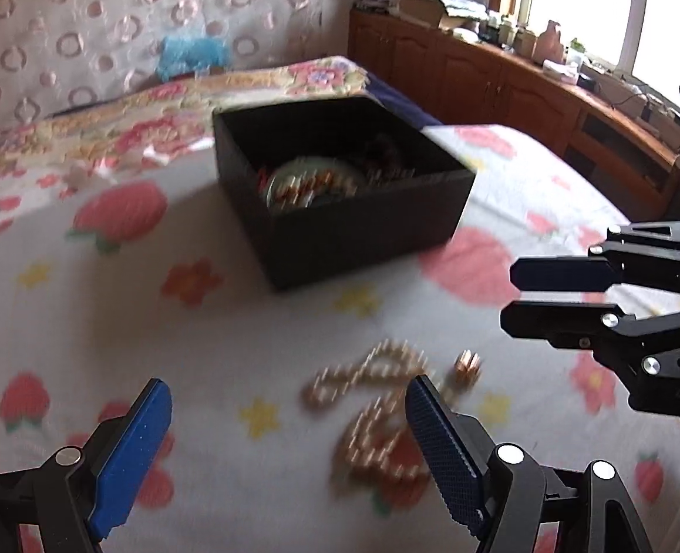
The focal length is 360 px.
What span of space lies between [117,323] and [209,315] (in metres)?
0.052

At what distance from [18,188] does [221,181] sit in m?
0.802

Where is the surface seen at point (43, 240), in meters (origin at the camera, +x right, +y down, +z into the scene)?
(-0.214, -0.029, 0.198)

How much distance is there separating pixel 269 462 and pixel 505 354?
0.440 feet

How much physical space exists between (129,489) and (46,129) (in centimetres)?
131.7

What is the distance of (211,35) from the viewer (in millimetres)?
1559

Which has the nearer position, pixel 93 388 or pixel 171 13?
pixel 93 388

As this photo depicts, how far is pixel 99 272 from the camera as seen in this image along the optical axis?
0.186 m

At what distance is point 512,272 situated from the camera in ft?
0.562

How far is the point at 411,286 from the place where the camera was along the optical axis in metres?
0.208

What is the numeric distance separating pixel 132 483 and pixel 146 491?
63mm

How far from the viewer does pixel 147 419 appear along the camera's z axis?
85mm

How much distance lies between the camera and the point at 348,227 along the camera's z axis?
0.177m

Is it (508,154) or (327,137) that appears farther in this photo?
(508,154)

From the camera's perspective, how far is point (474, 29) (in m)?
1.395

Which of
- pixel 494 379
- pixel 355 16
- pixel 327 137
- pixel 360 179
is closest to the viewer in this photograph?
pixel 494 379

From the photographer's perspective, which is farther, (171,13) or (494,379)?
(171,13)

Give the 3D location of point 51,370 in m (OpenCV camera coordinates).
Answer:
(-0.146, 0.049, 0.138)

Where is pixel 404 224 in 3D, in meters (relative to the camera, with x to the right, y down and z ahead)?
(0.036, -0.029, 0.198)

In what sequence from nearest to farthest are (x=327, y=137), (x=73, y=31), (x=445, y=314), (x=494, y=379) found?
(x=494, y=379), (x=445, y=314), (x=327, y=137), (x=73, y=31)

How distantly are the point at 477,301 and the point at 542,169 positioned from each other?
0.825ft

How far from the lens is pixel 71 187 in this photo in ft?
2.193

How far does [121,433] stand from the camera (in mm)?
72
